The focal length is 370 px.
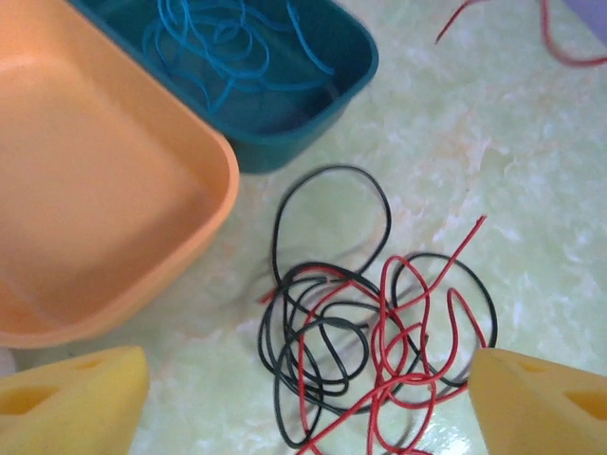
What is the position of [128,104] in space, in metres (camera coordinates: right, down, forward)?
(-0.134, -0.094, 0.283)

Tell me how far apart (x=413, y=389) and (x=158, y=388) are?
0.173 meters

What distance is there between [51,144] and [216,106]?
128 millimetres

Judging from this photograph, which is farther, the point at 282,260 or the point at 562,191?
the point at 562,191

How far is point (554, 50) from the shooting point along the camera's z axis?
45.5cm

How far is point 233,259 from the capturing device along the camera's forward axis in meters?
0.274

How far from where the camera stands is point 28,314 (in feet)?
0.735

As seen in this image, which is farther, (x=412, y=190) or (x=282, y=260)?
(x=412, y=190)

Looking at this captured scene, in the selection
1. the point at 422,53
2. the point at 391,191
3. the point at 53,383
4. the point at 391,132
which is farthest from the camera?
the point at 422,53

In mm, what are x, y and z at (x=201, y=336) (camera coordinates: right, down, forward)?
(-68, 74, 249)

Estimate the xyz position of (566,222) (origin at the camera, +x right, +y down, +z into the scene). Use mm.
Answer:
(251, -5, 352)

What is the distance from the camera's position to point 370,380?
0.259 meters

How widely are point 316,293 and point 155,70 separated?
0.188m

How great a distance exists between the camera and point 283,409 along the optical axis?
9.51 inches

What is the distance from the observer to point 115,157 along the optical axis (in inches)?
11.03

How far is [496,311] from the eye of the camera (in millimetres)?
300

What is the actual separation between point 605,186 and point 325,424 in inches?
14.58

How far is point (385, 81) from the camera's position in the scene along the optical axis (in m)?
0.376

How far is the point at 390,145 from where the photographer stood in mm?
345

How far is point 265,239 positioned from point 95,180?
0.429 ft

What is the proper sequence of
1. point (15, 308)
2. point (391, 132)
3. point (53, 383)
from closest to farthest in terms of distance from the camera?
1. point (53, 383)
2. point (15, 308)
3. point (391, 132)

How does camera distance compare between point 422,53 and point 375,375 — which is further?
point 422,53

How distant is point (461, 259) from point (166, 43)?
12.65 inches
